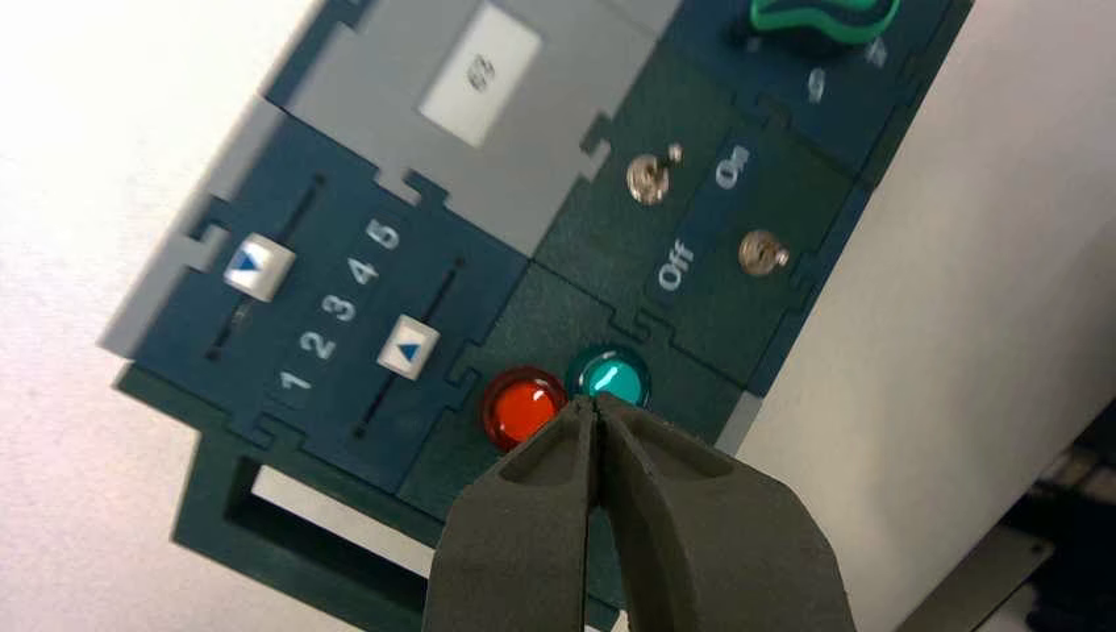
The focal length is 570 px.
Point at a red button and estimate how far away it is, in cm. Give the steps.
Location: (524, 394)
Edge pixels: (487, 434), (546, 374)
Size in pixels = √((546 − 487)² + (434 − 374)²) = 84 px
True size ≈ 3.1 cm
Distance from the camera = focal length × true size ÷ size in pixels = 570 × 3.1 ÷ 84 = 21.0 cm
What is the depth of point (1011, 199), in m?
0.36
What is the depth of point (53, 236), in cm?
25.1
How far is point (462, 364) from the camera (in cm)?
21.1
